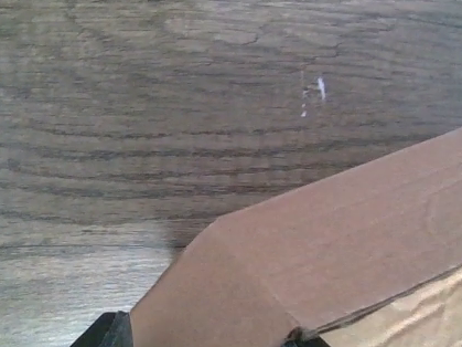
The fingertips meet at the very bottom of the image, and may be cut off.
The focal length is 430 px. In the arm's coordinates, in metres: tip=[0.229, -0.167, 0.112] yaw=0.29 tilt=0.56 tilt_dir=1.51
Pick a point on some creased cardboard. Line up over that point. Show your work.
Creased cardboard: at (360, 251)
Going straight down, the gripper lands at: (150, 273)
Error right in the image ≈ 0.033 m
Error up in the image ≈ 0.018 m
Image right, in the arm's axes = (cos(yaw), sin(yaw)) = (cos(0.29), sin(0.29)) = (0.958, 0.286)
Image up, in the arm's axes = (-sin(yaw), cos(yaw)) = (-0.286, 0.958)
Move = error right * image right + error up * image up = 0.033 * (0.958, 0.286) + 0.018 * (-0.286, 0.958) = (0.026, 0.027) m
New position = tip + move = (0.229, -0.167) + (0.026, 0.027) = (0.255, -0.140) m
Distance to move = sqrt(0.026^2 + 0.027^2) = 0.037 m
Already lined up (within 0.02 m)? 0.037 >= 0.02, so no
